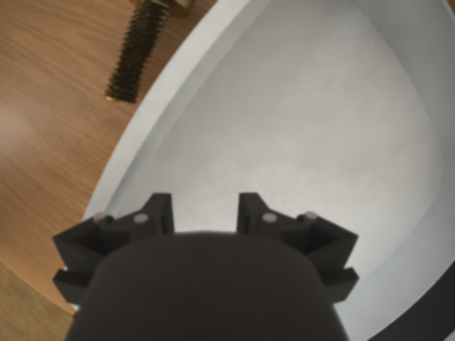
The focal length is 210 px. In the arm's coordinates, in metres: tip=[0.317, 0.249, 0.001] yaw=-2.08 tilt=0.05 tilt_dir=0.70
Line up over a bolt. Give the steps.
Bolt: pixel (139, 44)
Spot straight below the gripper: (208, 175)
Error right in the picture ≈ -0.034 m
Error up in the picture ≈ 0.078 m
Picture right, in the arm's axes = (cos(yaw), sin(yaw)) = (cos(-2.08), sin(-2.08)) = (-0.487, -0.873)
Picture up, in the arm's axes = (-sin(yaw), cos(yaw)) = (0.873, -0.487)
Move = error right · picture right + error up · picture up = -0.034 · (-0.487, -0.873) + 0.078 · (0.873, -0.487) = (0.085, -0.008) m
Goal = tip + move = (0.317, 0.249) + (0.085, -0.008) = (0.402, 0.241) m
Length of the move = √(0.085² + (-0.008)²) = 0.085 m
Lined up before moving (within 0.02 m)? 0.085 ≥ 0.02, so no
